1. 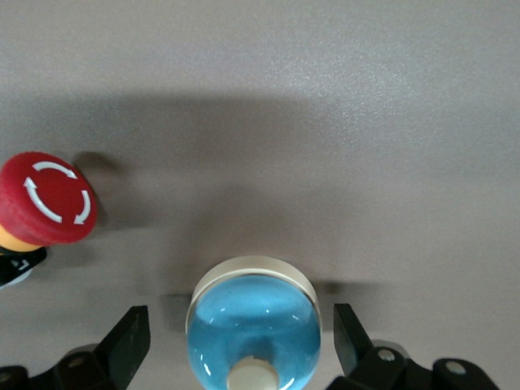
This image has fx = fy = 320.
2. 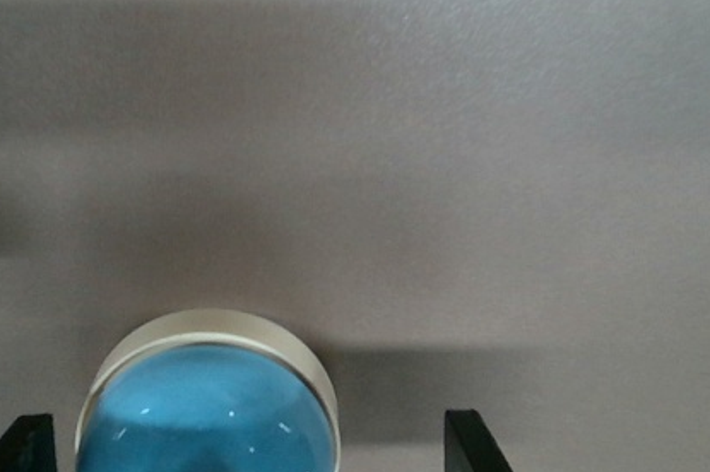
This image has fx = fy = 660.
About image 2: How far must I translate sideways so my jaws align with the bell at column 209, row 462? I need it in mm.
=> 6 mm to the left
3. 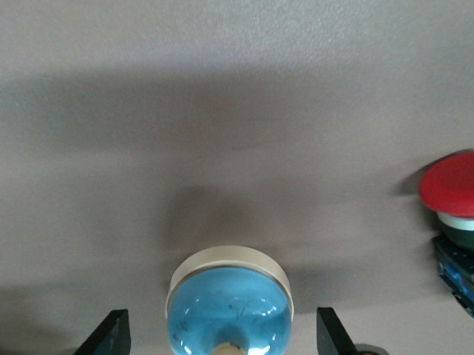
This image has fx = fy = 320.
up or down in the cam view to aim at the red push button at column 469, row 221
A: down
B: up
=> B
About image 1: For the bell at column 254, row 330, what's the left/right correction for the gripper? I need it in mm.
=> 8 mm to the right
